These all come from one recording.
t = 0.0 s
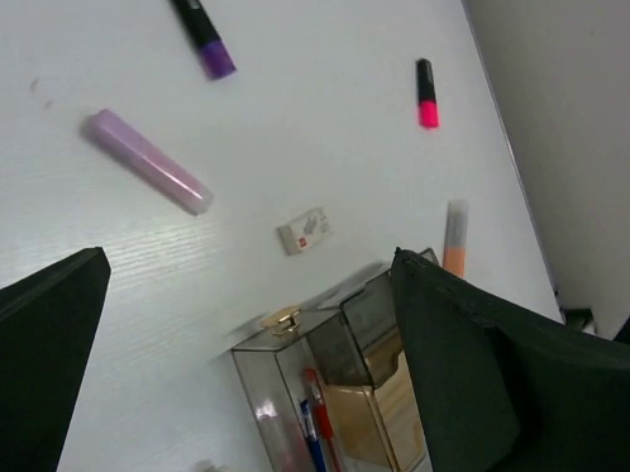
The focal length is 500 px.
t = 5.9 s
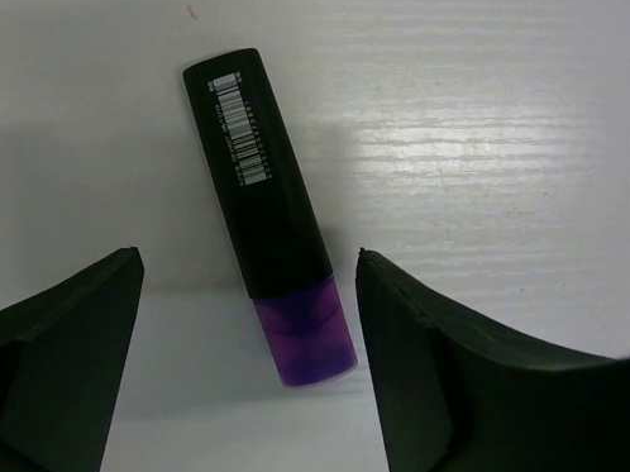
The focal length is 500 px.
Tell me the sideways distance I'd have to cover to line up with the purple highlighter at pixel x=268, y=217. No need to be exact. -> For the purple highlighter at pixel x=268, y=217: 7 mm to the right.
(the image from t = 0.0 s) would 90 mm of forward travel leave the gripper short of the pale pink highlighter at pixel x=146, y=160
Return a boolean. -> true
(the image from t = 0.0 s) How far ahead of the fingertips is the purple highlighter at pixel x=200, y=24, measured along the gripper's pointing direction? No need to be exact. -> I'd say 340 mm.
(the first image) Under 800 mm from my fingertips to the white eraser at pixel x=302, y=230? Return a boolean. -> true
